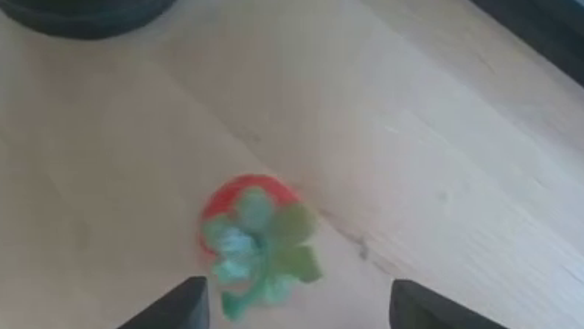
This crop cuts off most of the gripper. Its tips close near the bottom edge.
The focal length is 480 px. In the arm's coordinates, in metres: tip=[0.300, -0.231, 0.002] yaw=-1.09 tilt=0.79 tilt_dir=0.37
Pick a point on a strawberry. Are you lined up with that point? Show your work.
Strawberry: at (254, 241)
Spot straight below the gripper: (290, 324)
Offset right in the picture: about -0.010 m
Offset up in the picture: about 0.020 m
Picture right, in the arm's axes = (cos(yaw), sin(yaw)) = (cos(-1.09), sin(-1.09)) = (0.462, -0.887)
Picture up, in the arm's axes = (-sin(yaw), cos(yaw)) = (0.887, 0.462)
Move = offset right * picture right + offset up * picture up = -0.010 * (0.462, -0.887) + 0.020 * (0.887, 0.462) = (0.013, 0.018) m
New position = tip + move = (0.300, -0.231) + (0.013, 0.018) = (0.313, -0.213) m
Distance to move = sqrt(0.013^2 + 0.018^2) = 0.022 m
Lined up (within 0.02 m)? 0.022 >= 0.02, so no
